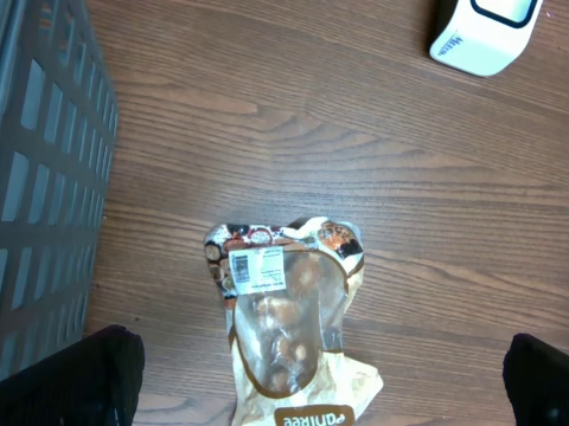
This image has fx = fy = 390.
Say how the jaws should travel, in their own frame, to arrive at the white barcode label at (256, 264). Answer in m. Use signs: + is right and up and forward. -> (-0.057, -0.118, 0.216)
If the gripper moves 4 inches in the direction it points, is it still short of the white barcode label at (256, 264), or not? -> yes
